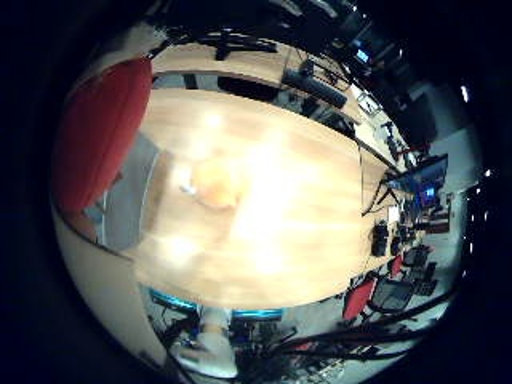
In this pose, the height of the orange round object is 102 mm.
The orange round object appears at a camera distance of 242 mm.
